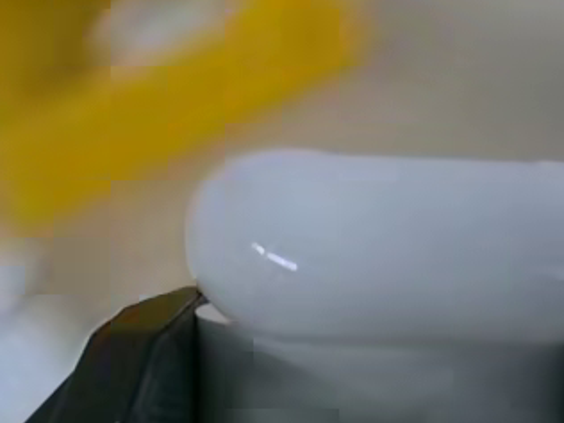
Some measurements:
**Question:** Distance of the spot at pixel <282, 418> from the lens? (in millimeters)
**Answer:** 83

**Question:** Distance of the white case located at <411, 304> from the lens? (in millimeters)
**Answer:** 77

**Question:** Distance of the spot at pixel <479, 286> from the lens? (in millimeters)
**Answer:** 77

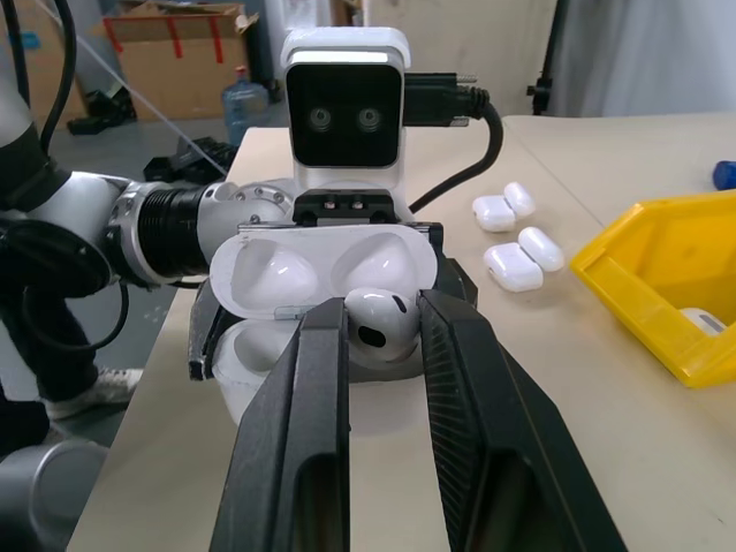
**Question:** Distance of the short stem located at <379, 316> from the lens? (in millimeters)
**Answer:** 97

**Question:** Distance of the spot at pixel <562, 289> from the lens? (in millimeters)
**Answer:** 362

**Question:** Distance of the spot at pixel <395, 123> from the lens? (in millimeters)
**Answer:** 158

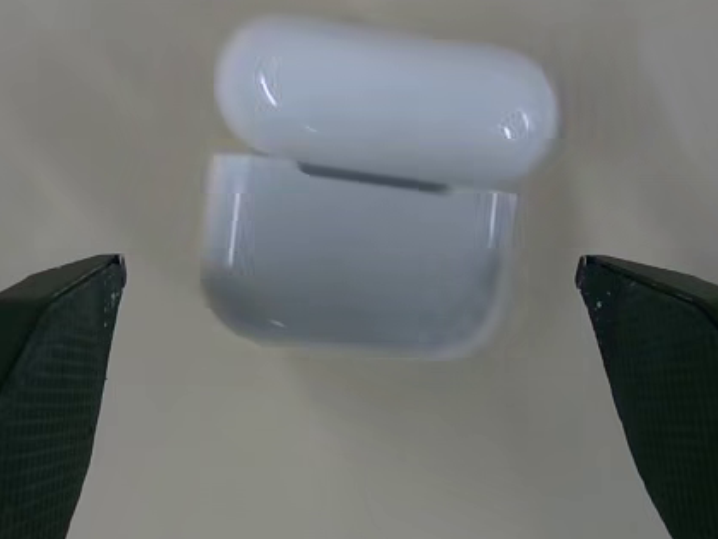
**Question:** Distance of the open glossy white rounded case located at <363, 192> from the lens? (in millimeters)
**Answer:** 97

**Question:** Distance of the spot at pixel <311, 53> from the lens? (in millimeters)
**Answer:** 95

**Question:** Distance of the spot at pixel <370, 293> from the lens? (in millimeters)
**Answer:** 98

